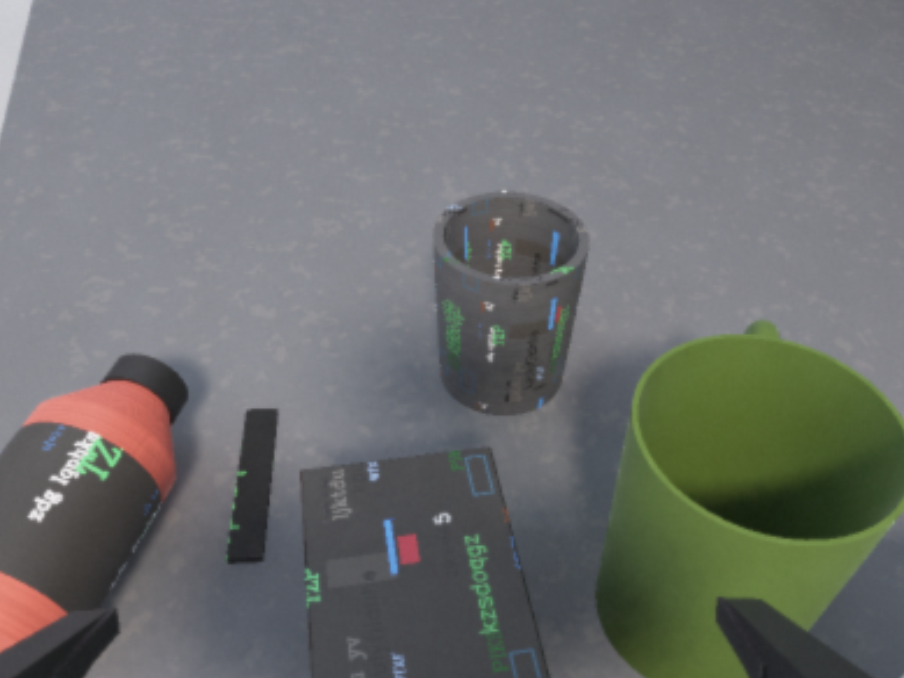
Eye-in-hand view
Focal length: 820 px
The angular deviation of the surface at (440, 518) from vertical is 90 deg.
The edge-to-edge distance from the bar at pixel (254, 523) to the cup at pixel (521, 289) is 7.2 cm.
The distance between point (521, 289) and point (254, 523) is 13.2 cm.
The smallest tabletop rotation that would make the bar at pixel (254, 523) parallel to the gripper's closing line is 86 deg.
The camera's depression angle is 42 deg.
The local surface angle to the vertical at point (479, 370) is 2 deg.
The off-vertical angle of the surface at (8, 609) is 48 deg.
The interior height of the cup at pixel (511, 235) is 6.9 cm.
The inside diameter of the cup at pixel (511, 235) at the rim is 5.2 cm.
